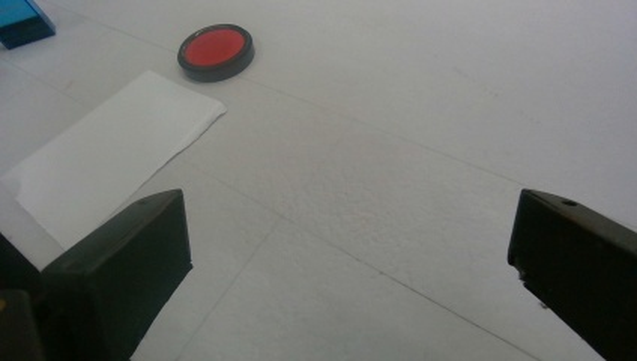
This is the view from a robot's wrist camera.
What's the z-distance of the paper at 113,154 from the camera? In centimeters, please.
Maybe 25.1 centimeters.

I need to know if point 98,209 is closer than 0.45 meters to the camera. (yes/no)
yes

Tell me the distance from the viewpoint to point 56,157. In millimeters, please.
Estimated at 255 millimeters.

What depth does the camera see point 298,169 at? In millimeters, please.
Roughly 225 millimeters.

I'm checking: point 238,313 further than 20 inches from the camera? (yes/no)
no

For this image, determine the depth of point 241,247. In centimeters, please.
The camera is 19.8 centimeters from point 241,247.

